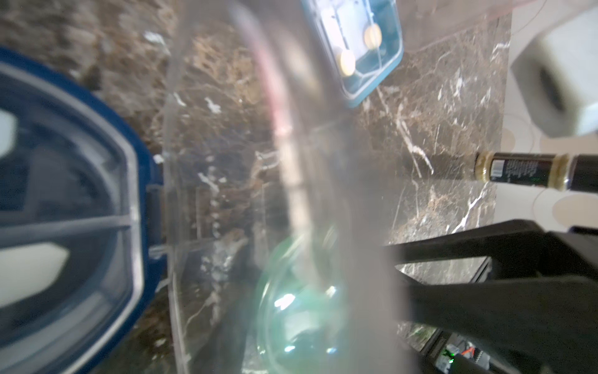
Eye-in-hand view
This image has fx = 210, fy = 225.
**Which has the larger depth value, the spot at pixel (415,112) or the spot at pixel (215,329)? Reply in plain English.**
In terms of distance to the camera, between the spot at pixel (415,112) and the spot at pixel (215,329) the larger belongs to the spot at pixel (415,112).

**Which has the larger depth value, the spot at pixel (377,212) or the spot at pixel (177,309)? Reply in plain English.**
In terms of distance to the camera, between the spot at pixel (377,212) and the spot at pixel (177,309) the larger belongs to the spot at pixel (377,212).

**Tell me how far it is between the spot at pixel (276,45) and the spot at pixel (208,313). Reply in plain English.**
The distance separating the spot at pixel (276,45) and the spot at pixel (208,313) is roughly 11.2 centimetres.

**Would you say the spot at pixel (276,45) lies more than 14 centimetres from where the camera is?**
no

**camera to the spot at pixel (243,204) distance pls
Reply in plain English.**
The distance from the camera to the spot at pixel (243,204) is 9.2 centimetres.

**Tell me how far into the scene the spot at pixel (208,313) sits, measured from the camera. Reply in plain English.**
The distance from the camera to the spot at pixel (208,313) is 8.7 centimetres.

